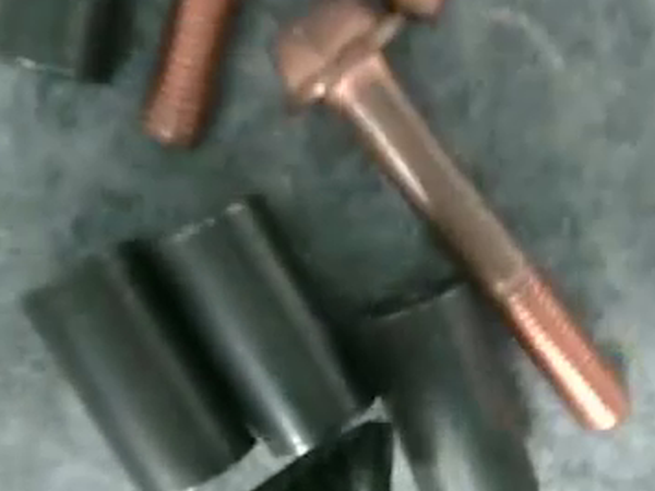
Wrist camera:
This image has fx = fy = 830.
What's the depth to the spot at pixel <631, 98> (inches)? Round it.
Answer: approx. 5in
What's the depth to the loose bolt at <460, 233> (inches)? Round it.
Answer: approx. 5in
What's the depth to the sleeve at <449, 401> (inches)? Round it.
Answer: approx. 4in
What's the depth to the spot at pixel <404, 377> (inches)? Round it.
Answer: approx. 5in
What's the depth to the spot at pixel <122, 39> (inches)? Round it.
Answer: approx. 5in
